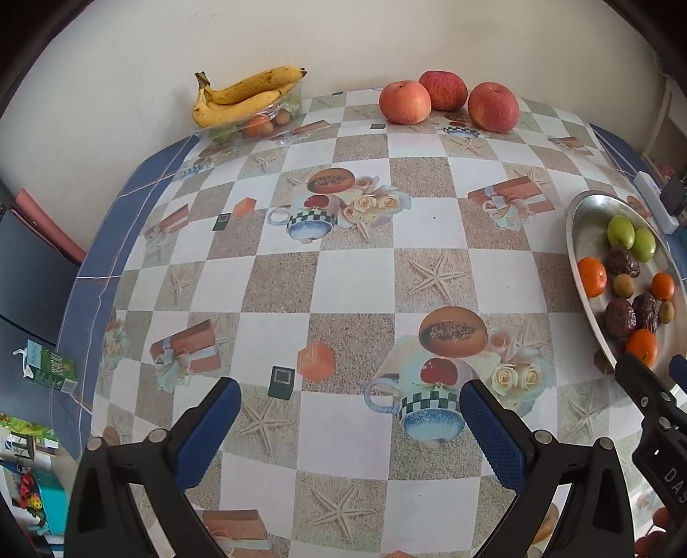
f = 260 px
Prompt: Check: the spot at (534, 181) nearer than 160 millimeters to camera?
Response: No.

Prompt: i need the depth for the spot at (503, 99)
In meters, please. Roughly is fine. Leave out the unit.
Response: 0.22

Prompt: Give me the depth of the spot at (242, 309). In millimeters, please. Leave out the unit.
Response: 220

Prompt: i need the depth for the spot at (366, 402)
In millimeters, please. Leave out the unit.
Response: 172

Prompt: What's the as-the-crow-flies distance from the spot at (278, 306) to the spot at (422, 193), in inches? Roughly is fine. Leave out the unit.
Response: 7

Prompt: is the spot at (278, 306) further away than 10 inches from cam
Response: No.

